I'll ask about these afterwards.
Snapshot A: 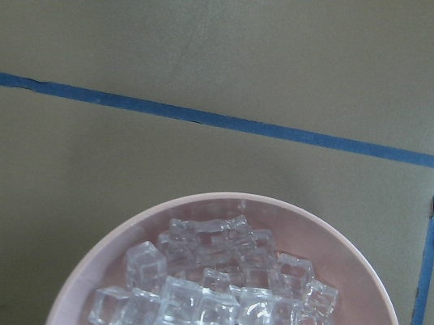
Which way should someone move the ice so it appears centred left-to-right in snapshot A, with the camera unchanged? right
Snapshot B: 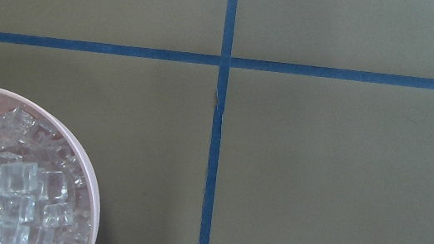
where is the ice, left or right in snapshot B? left
